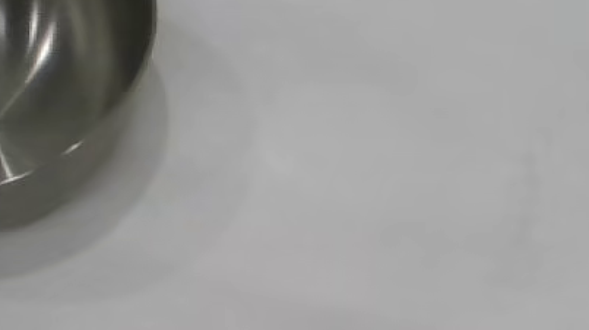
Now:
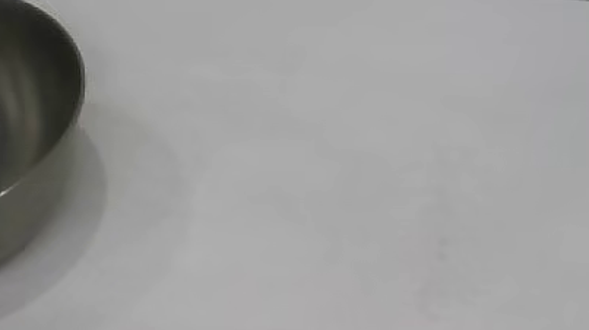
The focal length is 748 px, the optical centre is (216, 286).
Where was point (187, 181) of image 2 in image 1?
[253, 128]
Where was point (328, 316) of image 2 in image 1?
[387, 303]
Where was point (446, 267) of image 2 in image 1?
[522, 260]
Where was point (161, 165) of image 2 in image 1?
[227, 105]
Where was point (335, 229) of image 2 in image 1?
[407, 202]
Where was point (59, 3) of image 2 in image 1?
out of view
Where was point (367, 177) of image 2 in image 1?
[450, 141]
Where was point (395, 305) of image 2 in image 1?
[460, 299]
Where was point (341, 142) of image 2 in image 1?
[426, 95]
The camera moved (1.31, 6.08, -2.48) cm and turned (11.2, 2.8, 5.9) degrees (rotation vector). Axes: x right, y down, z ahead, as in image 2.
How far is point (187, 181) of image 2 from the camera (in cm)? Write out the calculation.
In image 1: (253, 128)
Lens distortion: small
Corrected for the turn = (253, 128) rotated by (-11.2, -2.8, -5.9) degrees = (207, 275)
Shift in y = 275 - 181 = 94 px
Pixels from centre = 275 - 286 = -11 px
Depth = (focal length · move down - pixels from centre · move ahead) / shift = (748 · 6.08 - (-11) · (-2.48)) / 94 = (4547.84 - 27.28) / 94 = 4520.56 / 94 = 48.1 cm
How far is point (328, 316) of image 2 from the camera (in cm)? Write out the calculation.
In image 1: (387, 303)
Lens distortion: small
Corrected for the turn = (387, 303) rotated by (-11.2, -2.8, -5.9) degrees = (361, 434)
Shift in y = 434 - 316 = 118 px
Pixels from centre = 434 - 286 = 148 px
Depth = (focal length · move down - pixels from centre · move ahead) / shift = (748 · 6.08 - 148 · (-2.48)) / 118 = (4547.84 - (-367.04)) / 118 = 4914.88 / 118 = 41.7 cm
